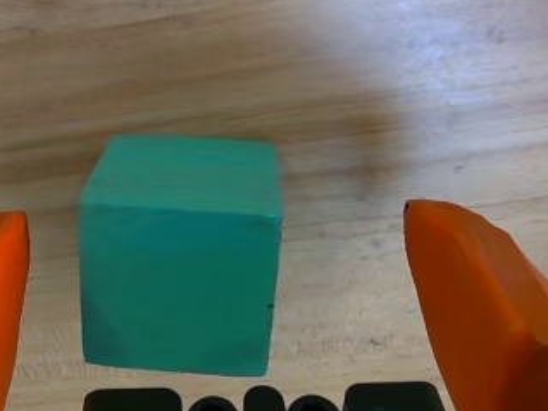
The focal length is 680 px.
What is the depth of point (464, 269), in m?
0.12
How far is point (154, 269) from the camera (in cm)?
13.7
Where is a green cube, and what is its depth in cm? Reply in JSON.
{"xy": [183, 253], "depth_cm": 13.5}
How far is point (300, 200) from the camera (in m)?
0.17
